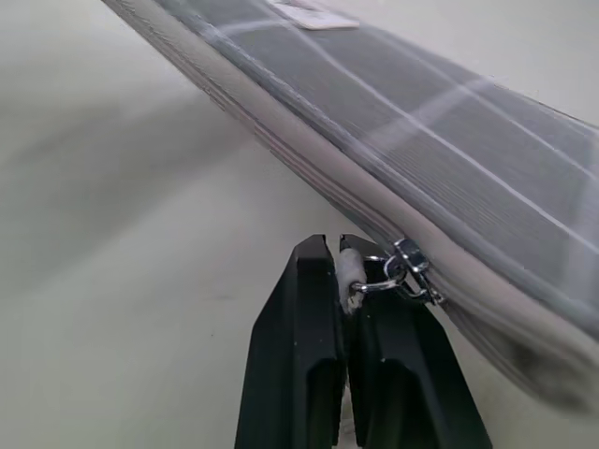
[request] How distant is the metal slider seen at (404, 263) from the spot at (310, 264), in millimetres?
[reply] 18 millimetres
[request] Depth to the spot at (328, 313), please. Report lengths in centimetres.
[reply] 6.3 centimetres
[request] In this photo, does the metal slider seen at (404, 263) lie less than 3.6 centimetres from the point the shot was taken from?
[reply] no
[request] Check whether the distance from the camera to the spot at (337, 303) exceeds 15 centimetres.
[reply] no
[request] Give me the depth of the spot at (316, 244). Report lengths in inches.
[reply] 3.0 inches
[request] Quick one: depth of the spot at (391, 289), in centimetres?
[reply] 6.8 centimetres
